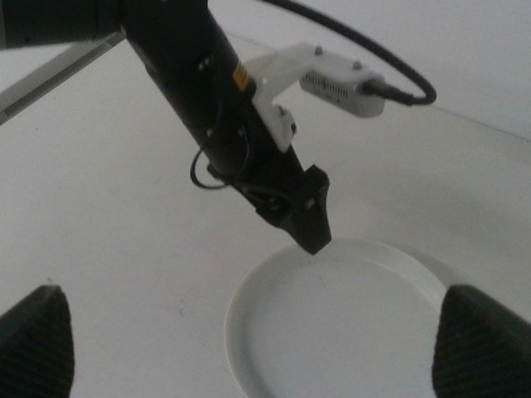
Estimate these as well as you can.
**After going 500mm forward, am I still short of the bowl at <342, 318>?
a) Yes
b) No**
b

**What's the sideways correction so the jaws line up with the bowl at <342, 318>?
a) 94mm left
b) 94mm right**
b

